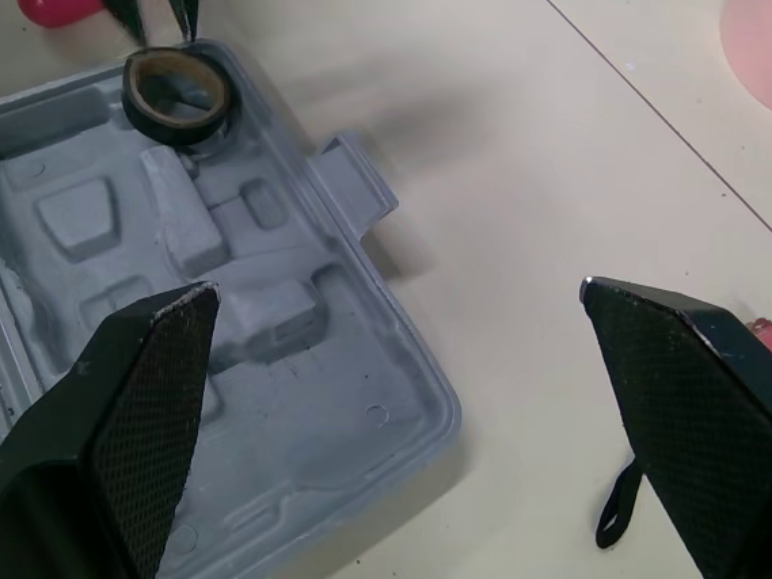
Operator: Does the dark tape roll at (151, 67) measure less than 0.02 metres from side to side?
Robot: Nope.
